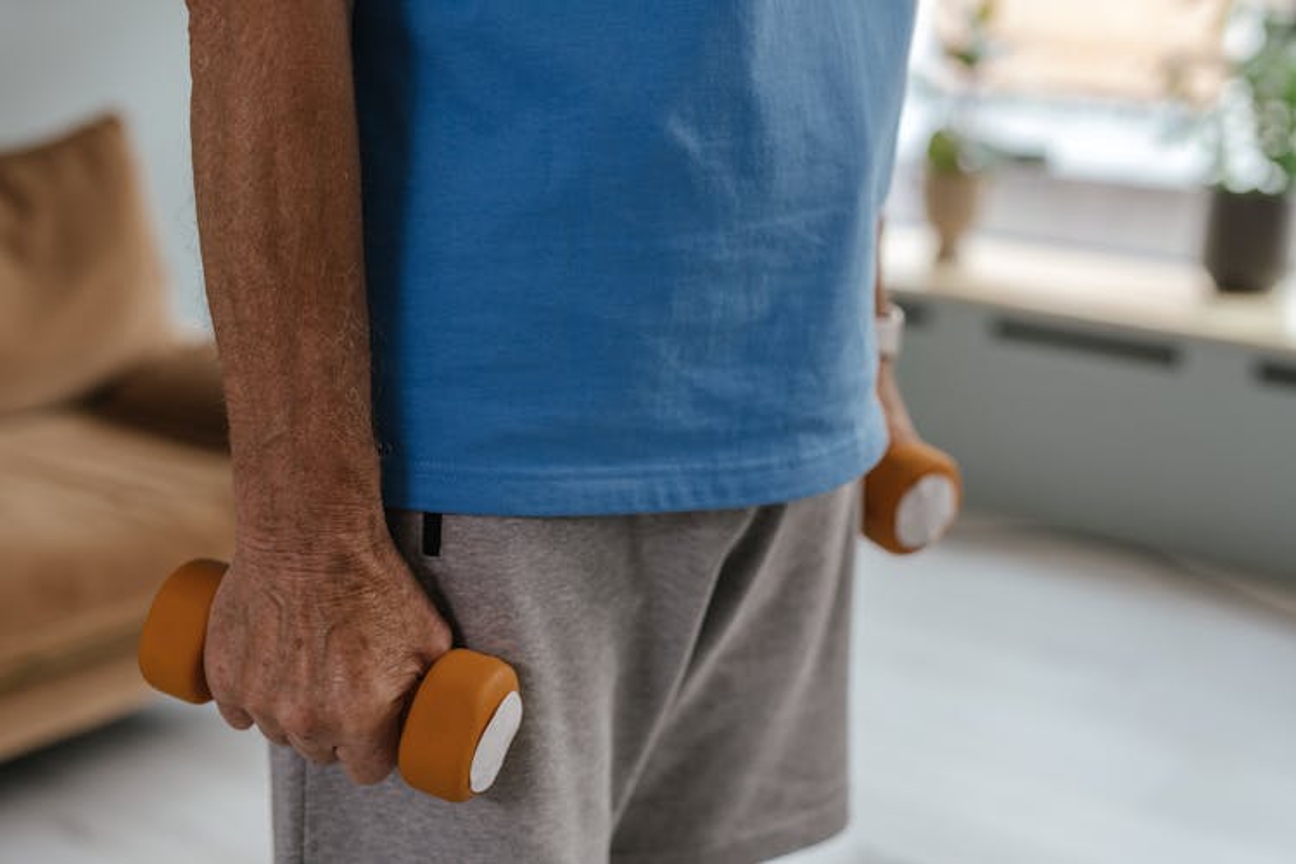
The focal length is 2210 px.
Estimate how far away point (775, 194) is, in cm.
117.9
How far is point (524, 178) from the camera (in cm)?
111.7
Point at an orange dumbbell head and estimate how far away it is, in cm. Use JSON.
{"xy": [180, 631], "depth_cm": 114.8}
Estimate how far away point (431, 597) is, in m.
1.166
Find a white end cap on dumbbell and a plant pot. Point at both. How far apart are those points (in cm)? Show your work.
White end cap on dumbbell: pixel (495, 743), depth ≈ 112.2 cm
Plant pot: pixel (951, 206), depth ≈ 392.2 cm
Offset across the image ≈ 83.0 cm
Depth offset = 392.2 - 112.2 = 280.0 cm
Distance = sqrt(offset across the image^2 + depth offset^2) = sqrt(83.0^2 + 280.0^2) = 292.0 cm
